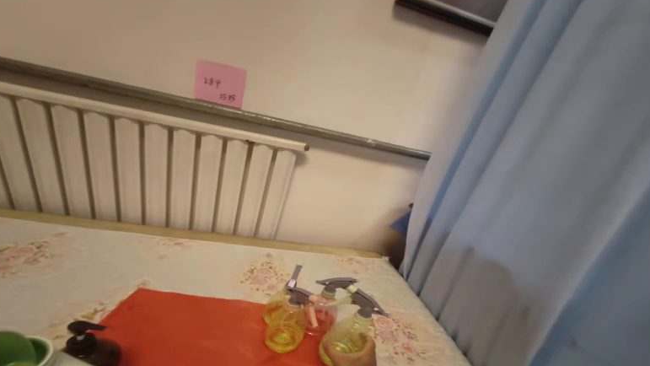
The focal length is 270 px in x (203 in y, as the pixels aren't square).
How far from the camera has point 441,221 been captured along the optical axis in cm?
81.2

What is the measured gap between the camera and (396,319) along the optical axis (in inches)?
25.95

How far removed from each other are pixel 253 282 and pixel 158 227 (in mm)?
564

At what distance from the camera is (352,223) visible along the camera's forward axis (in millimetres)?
1185

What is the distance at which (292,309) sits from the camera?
460mm

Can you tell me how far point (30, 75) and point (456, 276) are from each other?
4.493 feet

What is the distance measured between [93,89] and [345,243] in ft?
3.606

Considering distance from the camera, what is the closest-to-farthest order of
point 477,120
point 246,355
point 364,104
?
point 246,355 → point 477,120 → point 364,104

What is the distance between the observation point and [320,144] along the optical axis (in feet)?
3.310

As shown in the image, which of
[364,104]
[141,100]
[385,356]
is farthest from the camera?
[364,104]

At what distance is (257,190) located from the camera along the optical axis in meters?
1.034

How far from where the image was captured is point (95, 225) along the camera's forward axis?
36.67 inches

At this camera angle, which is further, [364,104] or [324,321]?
[364,104]

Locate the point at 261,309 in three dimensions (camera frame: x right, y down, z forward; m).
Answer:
(-0.154, 0.400, 0.582)

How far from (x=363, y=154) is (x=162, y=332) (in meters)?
0.906

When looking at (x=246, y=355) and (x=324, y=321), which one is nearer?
(x=246, y=355)

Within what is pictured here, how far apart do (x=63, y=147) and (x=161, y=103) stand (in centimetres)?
38.5

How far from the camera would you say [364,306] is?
425 millimetres

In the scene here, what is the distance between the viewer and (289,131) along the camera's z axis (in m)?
0.959

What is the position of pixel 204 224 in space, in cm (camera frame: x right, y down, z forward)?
(-48.3, 22.1, 106.0)

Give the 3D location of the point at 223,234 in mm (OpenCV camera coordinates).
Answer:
(-419, 282, 1084)

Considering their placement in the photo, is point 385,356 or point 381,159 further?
point 381,159

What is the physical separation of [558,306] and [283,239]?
3.069 feet
